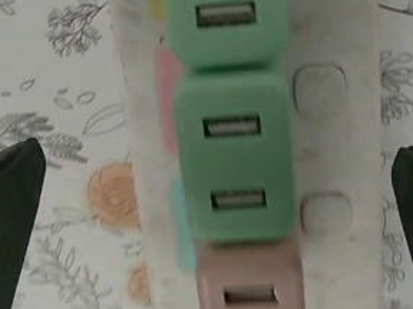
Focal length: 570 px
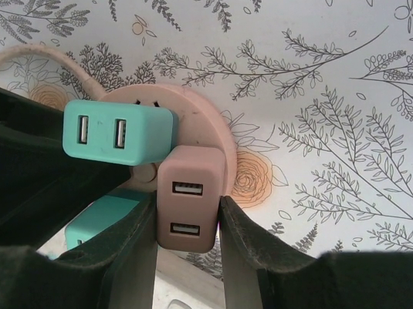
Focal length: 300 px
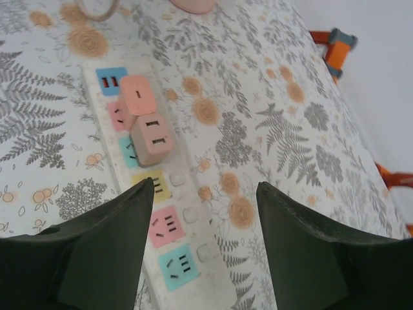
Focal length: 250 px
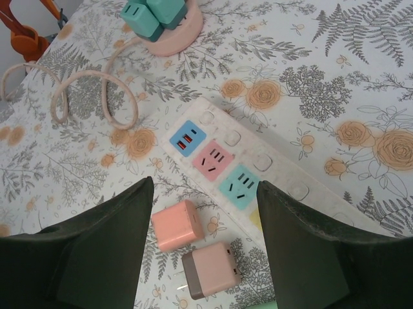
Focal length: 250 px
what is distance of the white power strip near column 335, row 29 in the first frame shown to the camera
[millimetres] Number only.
160
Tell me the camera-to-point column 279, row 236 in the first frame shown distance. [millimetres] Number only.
134
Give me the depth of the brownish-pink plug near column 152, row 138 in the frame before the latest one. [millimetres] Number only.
232
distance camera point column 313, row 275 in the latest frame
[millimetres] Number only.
71
